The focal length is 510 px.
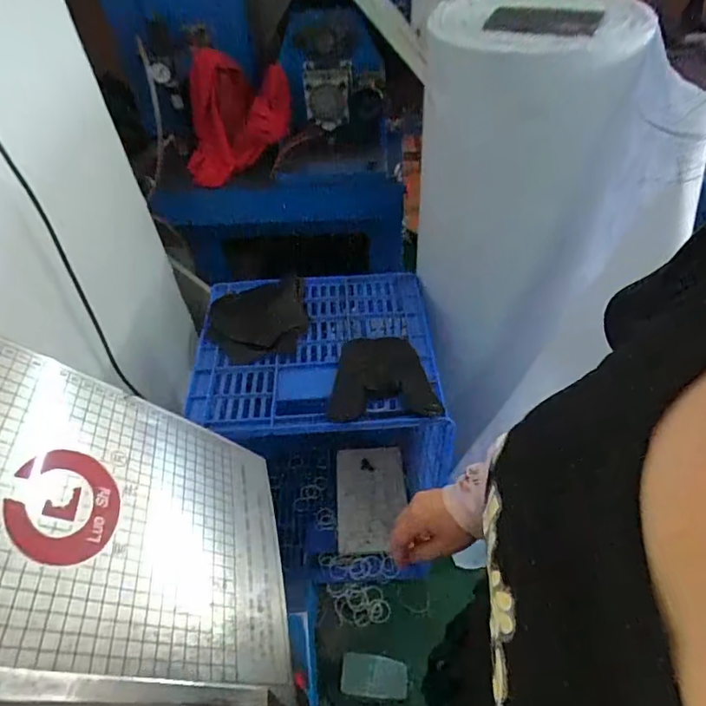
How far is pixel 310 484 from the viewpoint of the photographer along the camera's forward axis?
1.38 meters

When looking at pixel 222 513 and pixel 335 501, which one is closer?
pixel 222 513

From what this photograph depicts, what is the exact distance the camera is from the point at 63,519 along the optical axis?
34.0 cm

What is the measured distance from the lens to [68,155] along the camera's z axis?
3.202ft

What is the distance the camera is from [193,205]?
1299 mm

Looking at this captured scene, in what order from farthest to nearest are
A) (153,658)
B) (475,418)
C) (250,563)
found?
(475,418), (250,563), (153,658)

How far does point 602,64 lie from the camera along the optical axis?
677mm

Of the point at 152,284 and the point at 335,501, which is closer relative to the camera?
the point at 152,284

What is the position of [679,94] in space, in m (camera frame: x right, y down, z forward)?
(0.401, -0.318, 0.631)

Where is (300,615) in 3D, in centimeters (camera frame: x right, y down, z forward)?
(-10.4, 51.8, 101.6)

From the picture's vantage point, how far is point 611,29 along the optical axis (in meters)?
0.66

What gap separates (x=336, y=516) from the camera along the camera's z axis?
135.0 cm

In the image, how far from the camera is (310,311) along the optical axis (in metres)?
1.03

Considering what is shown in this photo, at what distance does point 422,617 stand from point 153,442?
38.77 inches

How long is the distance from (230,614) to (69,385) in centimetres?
21.6

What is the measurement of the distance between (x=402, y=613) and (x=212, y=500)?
3.039 feet

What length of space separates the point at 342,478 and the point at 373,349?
0.60 meters

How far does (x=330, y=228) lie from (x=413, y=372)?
2.306 feet

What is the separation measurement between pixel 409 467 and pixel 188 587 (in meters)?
1.10

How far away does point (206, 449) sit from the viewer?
47.5 centimetres

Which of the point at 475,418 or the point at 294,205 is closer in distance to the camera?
the point at 475,418

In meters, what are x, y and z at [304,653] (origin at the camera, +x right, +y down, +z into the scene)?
(-0.092, 0.576, 0.986)

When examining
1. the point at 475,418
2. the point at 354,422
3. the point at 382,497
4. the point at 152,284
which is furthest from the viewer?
the point at 382,497
